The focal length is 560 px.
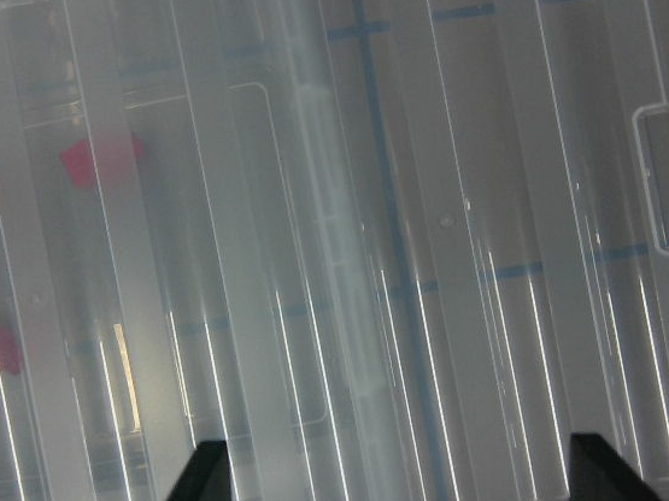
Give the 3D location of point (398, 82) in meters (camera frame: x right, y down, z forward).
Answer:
(0.058, -0.153, 0.506)

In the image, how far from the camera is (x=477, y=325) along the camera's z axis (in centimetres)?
50.6

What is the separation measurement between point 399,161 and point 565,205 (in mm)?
157

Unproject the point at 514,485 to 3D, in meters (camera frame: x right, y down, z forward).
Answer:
(0.163, 0.215, 0.506)

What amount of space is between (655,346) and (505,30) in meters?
0.319

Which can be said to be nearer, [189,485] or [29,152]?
[189,485]

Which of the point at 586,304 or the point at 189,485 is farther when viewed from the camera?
the point at 586,304

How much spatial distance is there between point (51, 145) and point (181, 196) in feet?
0.410

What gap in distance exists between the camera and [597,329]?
19.83 inches

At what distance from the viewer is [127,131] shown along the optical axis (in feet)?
1.665

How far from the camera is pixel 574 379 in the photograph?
50.4 cm

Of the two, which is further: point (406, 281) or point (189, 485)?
point (406, 281)

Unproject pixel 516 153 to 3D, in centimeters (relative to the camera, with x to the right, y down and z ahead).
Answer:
(16.6, -8.8, 50.4)

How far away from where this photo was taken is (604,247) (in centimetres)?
50.3

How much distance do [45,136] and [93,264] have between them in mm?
122

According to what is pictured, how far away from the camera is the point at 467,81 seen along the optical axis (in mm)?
505

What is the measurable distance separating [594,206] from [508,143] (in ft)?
0.321

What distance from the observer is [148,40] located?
1.667 feet

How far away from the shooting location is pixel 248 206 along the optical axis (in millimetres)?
507

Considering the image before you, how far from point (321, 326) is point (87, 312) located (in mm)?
209

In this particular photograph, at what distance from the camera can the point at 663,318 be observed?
1.647 ft
